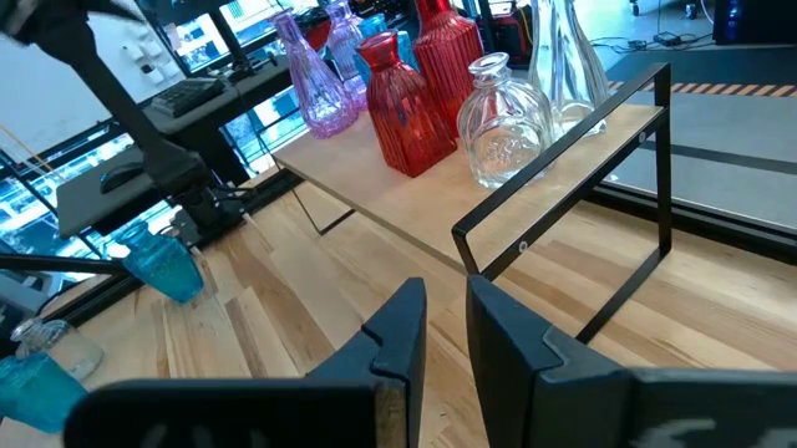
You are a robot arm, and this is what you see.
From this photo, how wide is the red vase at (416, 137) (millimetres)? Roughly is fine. 53 millimeters, roughly.
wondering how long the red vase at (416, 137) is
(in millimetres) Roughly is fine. Somewhere around 114 millimeters.
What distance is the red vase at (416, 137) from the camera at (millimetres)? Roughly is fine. The depth is 338 millimeters.
